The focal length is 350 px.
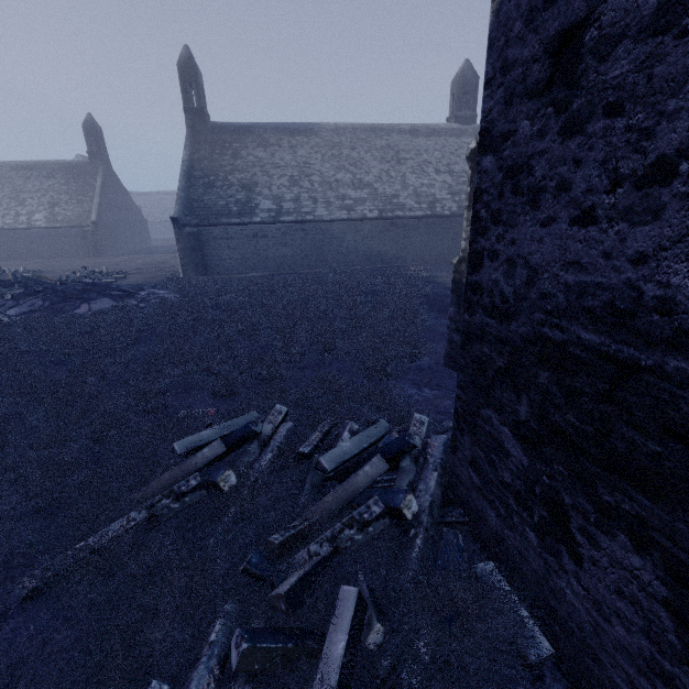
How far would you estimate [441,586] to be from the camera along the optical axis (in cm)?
279

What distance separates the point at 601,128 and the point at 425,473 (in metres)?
3.33

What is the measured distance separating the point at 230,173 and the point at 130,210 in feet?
87.4

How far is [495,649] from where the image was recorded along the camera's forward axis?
2.47 metres

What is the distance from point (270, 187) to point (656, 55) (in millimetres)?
22418

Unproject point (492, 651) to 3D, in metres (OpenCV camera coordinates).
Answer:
(1.08, 2.23, 2.55)

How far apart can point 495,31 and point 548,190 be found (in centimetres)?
135

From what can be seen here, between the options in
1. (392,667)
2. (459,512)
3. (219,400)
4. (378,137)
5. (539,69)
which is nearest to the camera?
(539,69)

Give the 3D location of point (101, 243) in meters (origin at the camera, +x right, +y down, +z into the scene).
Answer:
(-22.88, -9.48, 33.20)

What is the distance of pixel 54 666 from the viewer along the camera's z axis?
2.34 meters

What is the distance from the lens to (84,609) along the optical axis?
2.86 m

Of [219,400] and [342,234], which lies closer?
[219,400]

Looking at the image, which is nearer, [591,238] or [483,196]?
[591,238]

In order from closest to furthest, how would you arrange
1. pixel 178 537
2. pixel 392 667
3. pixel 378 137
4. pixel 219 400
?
1. pixel 392 667
2. pixel 178 537
3. pixel 219 400
4. pixel 378 137

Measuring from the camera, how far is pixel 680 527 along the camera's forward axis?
1594mm

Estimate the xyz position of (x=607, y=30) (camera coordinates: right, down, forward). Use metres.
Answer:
(1.27, -1.52, 1.72)

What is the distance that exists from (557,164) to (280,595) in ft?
11.2

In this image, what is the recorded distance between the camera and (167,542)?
3.14m

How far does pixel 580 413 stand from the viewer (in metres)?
2.07

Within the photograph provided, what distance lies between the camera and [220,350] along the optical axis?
8099 mm

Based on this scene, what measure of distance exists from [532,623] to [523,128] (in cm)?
346

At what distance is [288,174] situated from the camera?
22.2 m

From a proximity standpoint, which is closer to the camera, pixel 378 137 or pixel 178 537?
pixel 178 537
